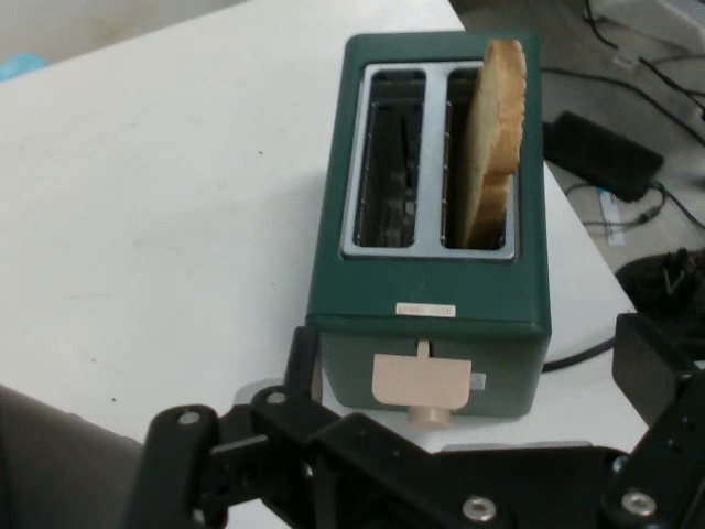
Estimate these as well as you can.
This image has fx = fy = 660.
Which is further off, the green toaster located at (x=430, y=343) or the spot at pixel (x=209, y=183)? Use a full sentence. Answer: From the camera's viewpoint, the farther of the green toaster located at (x=430, y=343) and the spot at pixel (x=209, y=183) is the spot at pixel (x=209, y=183).
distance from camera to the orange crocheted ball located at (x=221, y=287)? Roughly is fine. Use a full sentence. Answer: I can't answer that: there isn't an orange crocheted ball in the photo.
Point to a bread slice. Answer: (x=492, y=137)
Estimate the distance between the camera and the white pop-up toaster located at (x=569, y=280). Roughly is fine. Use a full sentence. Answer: I can't spot any white pop-up toaster.
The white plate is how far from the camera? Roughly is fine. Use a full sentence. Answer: I can't find the white plate in this picture.
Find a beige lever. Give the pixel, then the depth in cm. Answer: (x=421, y=381), 34 centimeters
